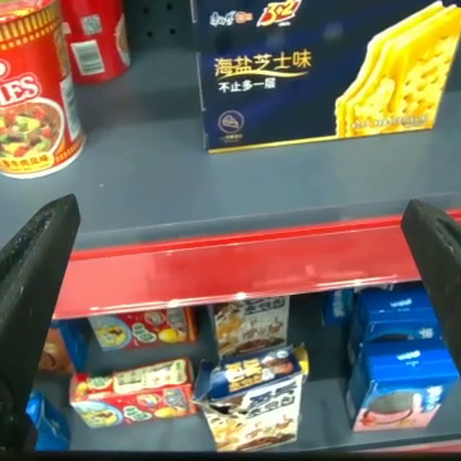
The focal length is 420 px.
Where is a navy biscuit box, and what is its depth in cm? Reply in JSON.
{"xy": [323, 69], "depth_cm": 26.2}
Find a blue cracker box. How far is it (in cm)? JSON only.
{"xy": [405, 373], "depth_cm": 47.7}
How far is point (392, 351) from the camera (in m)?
0.49
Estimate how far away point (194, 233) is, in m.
0.25
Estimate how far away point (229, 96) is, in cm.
26.8
